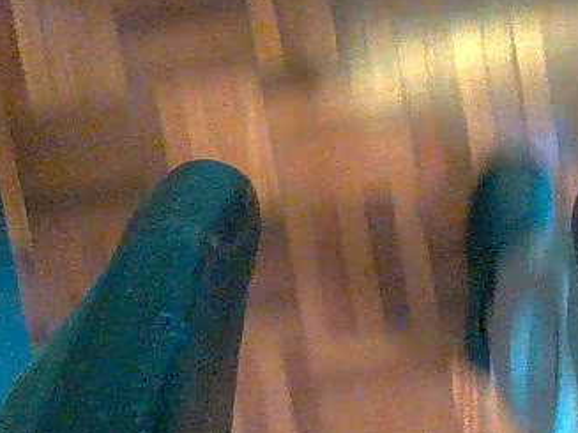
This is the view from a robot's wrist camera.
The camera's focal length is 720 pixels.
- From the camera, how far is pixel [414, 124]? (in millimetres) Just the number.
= 611
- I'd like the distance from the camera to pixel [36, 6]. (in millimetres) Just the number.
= 674
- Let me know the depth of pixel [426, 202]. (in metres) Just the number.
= 0.618
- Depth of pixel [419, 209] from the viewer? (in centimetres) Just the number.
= 62.0
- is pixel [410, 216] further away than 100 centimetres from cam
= No.
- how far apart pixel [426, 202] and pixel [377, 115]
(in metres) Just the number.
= 0.086
